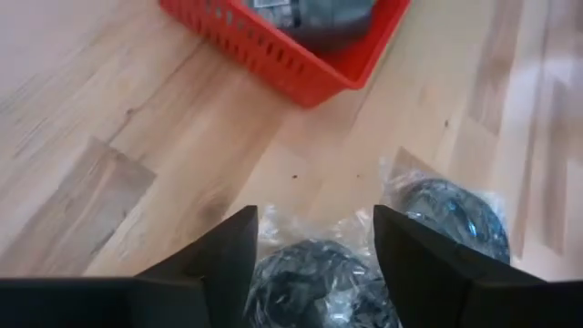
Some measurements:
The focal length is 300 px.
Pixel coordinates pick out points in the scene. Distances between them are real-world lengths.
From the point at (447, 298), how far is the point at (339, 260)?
Approximately 0.101 metres.

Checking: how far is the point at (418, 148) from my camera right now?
Approximately 0.236 metres.

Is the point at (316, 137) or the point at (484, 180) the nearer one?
The point at (316, 137).

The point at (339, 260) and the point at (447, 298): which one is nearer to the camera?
The point at (447, 298).

